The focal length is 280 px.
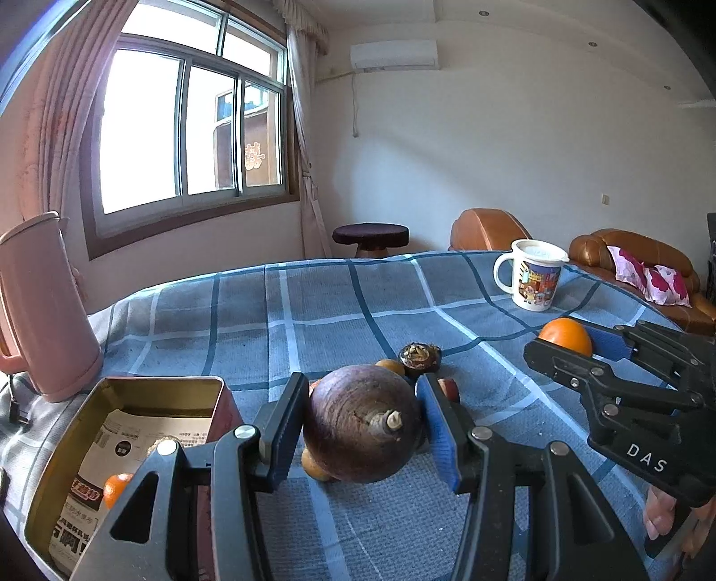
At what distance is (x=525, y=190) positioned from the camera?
80.21 inches

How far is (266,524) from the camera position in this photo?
0.124 m

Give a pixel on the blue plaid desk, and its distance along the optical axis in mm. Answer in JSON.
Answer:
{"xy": [313, 309], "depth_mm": 367}

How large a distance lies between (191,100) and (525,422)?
1897 millimetres

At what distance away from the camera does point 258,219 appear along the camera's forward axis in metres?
1.784

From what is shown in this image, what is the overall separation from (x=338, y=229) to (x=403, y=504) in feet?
7.211

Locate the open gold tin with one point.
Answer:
[57, 452]

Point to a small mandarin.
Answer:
[115,488]

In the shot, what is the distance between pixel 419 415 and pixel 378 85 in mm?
2792

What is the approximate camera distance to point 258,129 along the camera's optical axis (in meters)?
1.744

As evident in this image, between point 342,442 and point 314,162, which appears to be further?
point 314,162

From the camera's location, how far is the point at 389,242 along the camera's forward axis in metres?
2.091

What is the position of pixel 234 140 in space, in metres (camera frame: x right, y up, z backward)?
(-0.846, 1.133, -1.459)

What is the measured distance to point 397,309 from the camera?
38.8 centimetres

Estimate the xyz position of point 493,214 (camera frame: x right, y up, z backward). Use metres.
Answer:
(0.733, 0.518, -1.329)

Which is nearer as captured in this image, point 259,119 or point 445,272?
point 445,272

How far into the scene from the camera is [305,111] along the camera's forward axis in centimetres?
187.4

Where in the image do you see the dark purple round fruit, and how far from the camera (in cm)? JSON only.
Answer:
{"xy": [362, 429], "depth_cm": 8.8}

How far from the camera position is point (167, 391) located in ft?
0.614

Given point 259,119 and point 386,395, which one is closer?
point 386,395

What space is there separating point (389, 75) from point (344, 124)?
67.4cm
